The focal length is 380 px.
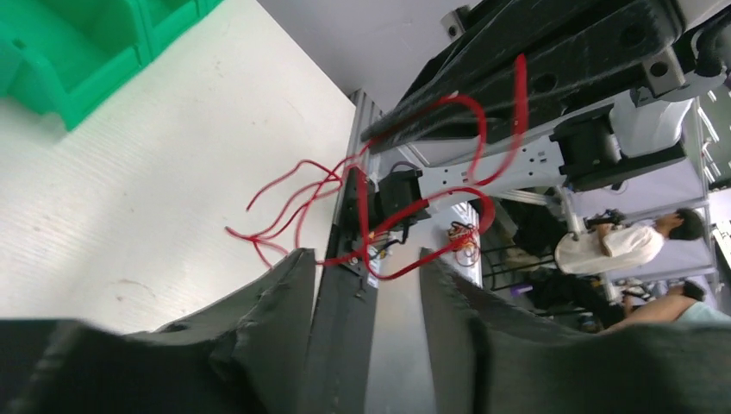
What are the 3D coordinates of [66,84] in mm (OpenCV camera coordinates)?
(-284, -117, 344)

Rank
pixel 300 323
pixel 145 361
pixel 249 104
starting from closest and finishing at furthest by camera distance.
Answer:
pixel 145 361 → pixel 300 323 → pixel 249 104

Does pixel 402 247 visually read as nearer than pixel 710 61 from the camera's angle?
No

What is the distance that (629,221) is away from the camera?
3.217 metres

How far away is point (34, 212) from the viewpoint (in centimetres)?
30.3

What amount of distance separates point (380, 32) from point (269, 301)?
0.693 meters

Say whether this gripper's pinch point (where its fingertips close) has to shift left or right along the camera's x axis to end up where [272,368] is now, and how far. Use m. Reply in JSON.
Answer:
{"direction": "left", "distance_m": 0.020}

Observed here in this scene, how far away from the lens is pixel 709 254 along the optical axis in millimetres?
3720

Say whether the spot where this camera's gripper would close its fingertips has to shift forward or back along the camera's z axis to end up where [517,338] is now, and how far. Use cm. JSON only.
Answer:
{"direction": "back", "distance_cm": 8.7}

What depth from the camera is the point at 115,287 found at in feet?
1.097

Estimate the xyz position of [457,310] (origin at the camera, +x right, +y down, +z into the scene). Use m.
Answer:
(0.019, 0.022, 0.083)

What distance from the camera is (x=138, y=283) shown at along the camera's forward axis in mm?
351

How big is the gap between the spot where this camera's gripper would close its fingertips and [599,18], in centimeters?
13.6

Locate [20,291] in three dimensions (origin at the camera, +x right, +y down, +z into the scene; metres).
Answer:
(-0.270, 0.063, 0.284)

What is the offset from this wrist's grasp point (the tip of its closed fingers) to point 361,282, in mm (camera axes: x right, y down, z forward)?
(-15, 102, 475)

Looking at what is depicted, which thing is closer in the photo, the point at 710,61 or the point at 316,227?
the point at 710,61

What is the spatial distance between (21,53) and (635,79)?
387mm

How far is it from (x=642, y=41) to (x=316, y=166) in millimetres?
505

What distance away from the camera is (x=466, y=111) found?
16.9 cm

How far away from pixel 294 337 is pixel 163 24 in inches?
16.42

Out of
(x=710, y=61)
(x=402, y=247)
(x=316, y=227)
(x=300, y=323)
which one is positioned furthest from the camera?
(x=402, y=247)

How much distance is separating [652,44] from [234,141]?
45.1 cm

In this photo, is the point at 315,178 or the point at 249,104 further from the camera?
the point at 315,178

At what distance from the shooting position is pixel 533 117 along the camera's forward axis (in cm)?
19.7

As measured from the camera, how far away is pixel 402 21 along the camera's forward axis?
2.190 feet

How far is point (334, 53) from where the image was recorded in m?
0.727

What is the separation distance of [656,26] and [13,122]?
17.37 inches
